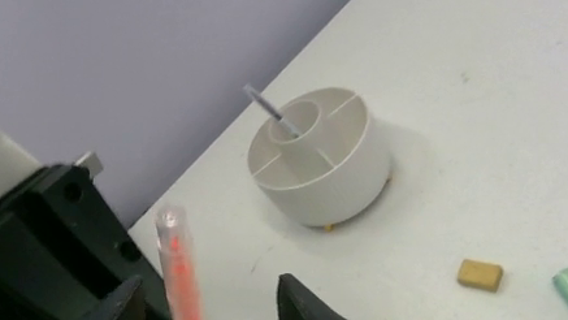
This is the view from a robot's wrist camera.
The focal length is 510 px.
how much distance between gripper fingers and the thin grey-blue pen
Use centimeters.
44.4cm
is the gripper right of the tan eraser
no
Question for the scene: gripper goes 9cm ahead in its facing direction — is the tan eraser still beyond it?
yes
